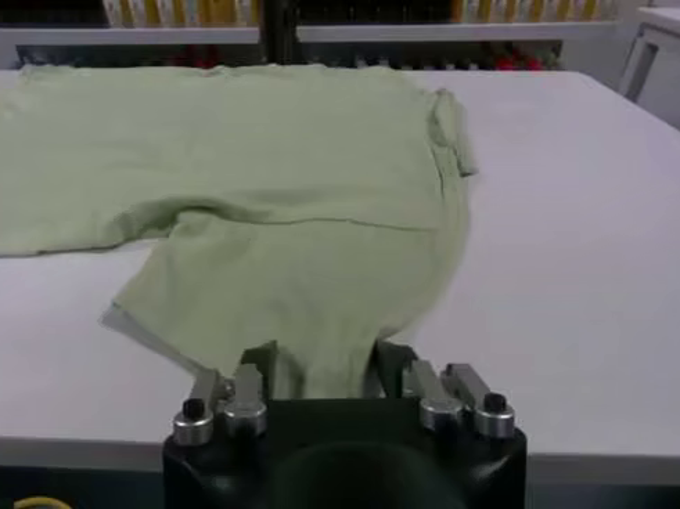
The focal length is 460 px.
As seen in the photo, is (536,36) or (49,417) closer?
(49,417)

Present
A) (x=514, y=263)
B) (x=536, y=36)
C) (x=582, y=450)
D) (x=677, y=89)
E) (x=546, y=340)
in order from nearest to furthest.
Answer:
1. (x=582, y=450)
2. (x=546, y=340)
3. (x=514, y=263)
4. (x=536, y=36)
5. (x=677, y=89)

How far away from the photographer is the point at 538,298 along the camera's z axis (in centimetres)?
31.5

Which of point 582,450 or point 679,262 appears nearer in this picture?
point 582,450

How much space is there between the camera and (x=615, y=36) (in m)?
1.308

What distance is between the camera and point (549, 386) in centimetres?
25.8

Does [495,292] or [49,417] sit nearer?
[49,417]

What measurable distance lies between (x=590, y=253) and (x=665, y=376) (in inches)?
4.42

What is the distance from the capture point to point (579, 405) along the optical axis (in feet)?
0.818

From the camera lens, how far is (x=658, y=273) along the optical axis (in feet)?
1.109

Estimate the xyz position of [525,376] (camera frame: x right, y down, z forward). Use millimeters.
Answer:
(105, 69, 263)

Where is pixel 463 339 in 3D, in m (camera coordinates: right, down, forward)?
(0.075, 0.052, 0.283)

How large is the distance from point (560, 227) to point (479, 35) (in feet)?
3.503

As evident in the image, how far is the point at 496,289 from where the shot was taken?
319mm

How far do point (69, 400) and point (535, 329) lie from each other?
0.901 ft

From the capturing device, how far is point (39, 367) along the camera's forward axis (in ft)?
0.832

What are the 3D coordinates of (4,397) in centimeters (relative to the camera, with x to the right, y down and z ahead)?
(-18.2, 7.8, 23.8)

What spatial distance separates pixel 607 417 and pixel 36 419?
11.75 inches

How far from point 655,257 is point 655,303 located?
0.184ft

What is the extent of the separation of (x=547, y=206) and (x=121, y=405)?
0.362m

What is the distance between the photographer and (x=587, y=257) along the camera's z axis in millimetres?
351

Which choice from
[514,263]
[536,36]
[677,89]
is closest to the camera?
[514,263]

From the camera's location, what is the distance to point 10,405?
0.234 metres
